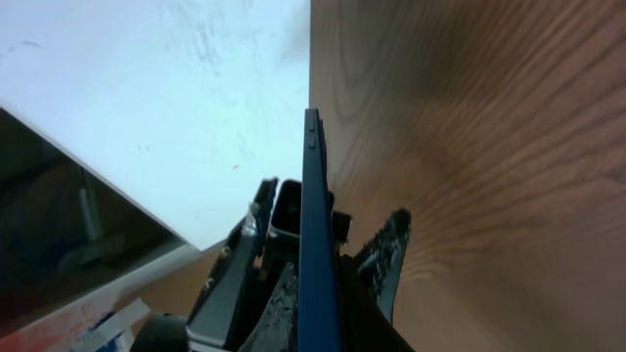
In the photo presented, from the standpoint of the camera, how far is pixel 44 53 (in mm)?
297

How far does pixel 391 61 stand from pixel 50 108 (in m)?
0.366

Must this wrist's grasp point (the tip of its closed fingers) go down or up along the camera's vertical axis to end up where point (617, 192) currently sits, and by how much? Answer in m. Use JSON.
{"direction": "up", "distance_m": 0.025}

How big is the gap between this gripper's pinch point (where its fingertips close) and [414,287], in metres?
0.490

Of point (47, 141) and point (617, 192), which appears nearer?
point (617, 192)

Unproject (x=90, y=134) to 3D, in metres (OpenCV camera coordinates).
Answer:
(-0.276, -0.051, 0.396)

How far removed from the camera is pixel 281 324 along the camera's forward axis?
0.066 meters

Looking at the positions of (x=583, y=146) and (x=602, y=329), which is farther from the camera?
(x=602, y=329)

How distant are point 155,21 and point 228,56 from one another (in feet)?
0.324

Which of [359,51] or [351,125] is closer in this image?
[359,51]

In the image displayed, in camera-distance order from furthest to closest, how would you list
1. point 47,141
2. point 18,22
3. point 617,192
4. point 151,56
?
point 47,141
point 151,56
point 18,22
point 617,192

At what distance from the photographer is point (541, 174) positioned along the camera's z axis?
8.57 inches

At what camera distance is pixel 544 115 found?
19.7 centimetres

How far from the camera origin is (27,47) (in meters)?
0.287

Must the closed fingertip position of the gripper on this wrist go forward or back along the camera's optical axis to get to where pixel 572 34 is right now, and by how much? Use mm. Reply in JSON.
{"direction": "forward", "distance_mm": 69}

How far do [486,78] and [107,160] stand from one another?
0.470m

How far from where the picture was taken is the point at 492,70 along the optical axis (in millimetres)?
215

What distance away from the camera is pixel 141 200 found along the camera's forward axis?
56.2 centimetres

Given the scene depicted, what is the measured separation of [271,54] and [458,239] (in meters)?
0.333

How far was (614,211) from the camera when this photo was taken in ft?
0.610

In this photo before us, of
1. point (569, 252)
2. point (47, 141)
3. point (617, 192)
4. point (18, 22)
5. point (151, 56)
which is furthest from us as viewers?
point (47, 141)

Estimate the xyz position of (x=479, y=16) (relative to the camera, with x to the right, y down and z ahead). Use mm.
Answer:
(111, -103, 205)

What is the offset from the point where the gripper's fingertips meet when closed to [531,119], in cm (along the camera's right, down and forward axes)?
(14.5, -7.1, 11.1)

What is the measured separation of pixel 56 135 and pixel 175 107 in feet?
0.457

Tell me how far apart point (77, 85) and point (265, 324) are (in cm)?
38.2

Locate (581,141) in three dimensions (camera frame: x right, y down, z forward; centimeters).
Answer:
(15.9, -2.0, 18.4)

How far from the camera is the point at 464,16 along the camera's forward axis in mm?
215
